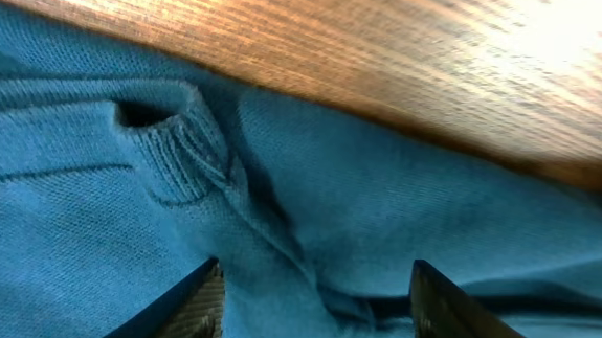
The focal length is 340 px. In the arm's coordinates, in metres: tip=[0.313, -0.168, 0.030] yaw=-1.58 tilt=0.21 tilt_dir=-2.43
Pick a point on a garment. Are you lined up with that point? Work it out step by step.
Garment: at (164, 167)
Where the gripper would land: (305, 204)
Gap right in the image ≈ -0.040 m
Gap up in the image ≈ 0.024 m
Image right, in the arm's axes = (cos(yaw), sin(yaw)) = (cos(-1.58), sin(-1.58)) = (-0.009, -1.000)
Image up, in the arm's axes = (-sin(yaw), cos(yaw)) = (1.000, -0.009)
Move = gap right × image right + gap up × image up = -0.040 × (-0.009, -1.000) + 0.024 × (1.000, -0.009) = (0.024, 0.040) m
Goal = tip + move = (0.313, -0.168) + (0.024, 0.040) = (0.337, -0.128) m
Distance to move = √(0.024² + 0.040²) = 0.047 m
Lined up (within 0.02 m)? 0.047 ≥ 0.02, so no
